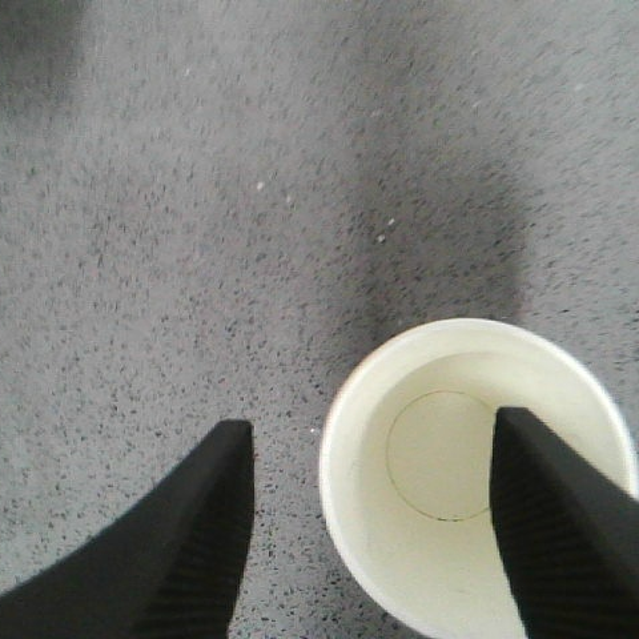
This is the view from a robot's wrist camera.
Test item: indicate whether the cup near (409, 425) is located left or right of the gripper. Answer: right
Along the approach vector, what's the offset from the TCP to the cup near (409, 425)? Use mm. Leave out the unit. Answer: 163
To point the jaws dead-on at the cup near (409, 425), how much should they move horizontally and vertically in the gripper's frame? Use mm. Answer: right: 21, down: 101
